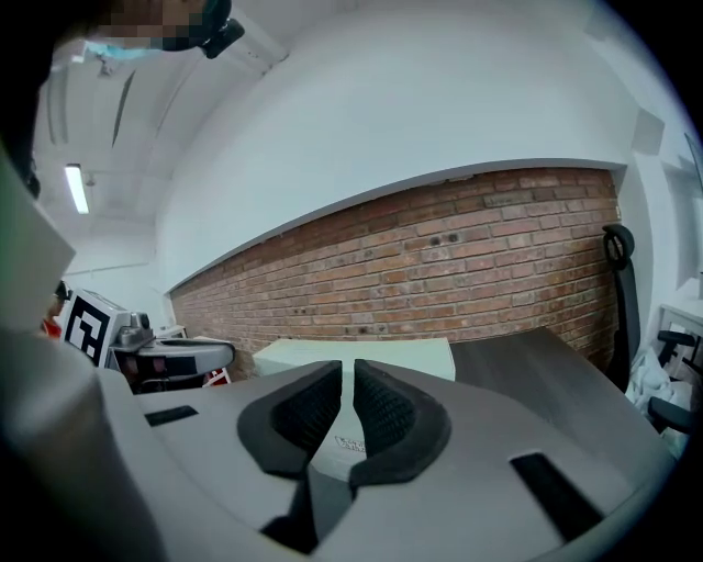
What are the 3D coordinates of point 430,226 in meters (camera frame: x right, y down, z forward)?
(0.325, -0.206, 0.620)

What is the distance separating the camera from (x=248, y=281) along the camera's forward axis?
1101 mm

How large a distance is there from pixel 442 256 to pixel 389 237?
0.23 meters

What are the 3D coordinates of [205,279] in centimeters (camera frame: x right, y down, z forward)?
(-152.7, 2.2, 142.6)

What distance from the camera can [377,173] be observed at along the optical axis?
541 mm

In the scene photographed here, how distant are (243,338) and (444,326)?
1506mm

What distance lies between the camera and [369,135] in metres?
0.52

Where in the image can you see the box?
(385, 355)

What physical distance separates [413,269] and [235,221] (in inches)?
41.54

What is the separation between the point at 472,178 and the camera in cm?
52.0

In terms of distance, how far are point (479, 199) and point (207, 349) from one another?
859 mm

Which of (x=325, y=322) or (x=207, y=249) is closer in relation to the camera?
(x=325, y=322)

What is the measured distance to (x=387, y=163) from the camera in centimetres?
52.0

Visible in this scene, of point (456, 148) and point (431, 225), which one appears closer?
point (456, 148)

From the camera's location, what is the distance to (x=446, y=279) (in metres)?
0.62

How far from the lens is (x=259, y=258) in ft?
3.35

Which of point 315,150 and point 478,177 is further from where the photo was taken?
point 315,150

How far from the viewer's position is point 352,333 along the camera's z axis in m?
0.82
